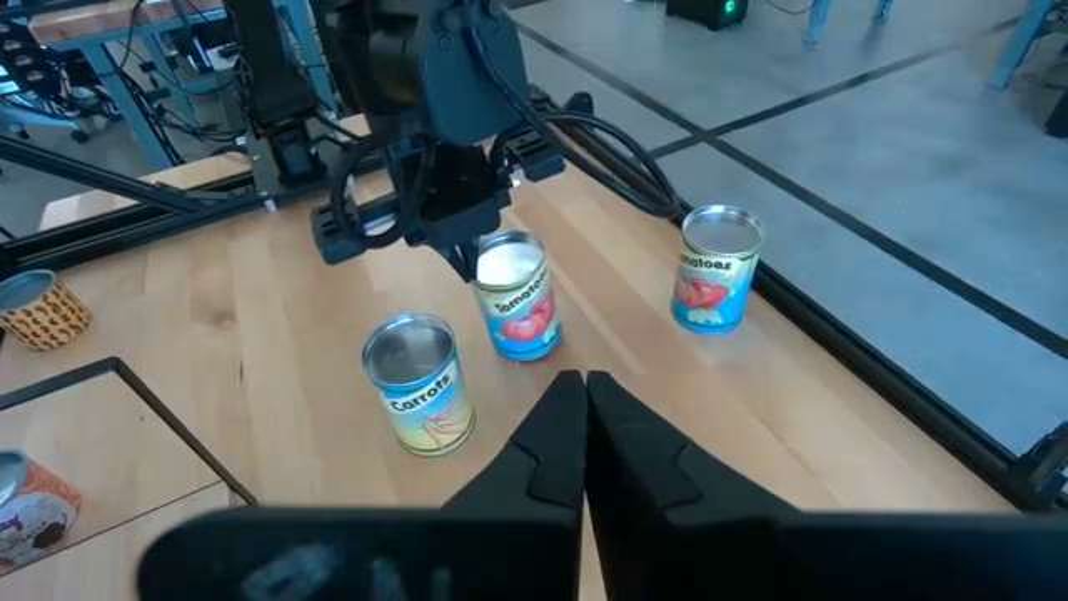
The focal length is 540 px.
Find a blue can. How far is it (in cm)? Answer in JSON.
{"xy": [513, 286], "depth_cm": 43.7}
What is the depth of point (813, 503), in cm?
38.6
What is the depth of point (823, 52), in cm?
295.9
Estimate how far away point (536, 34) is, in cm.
352.6
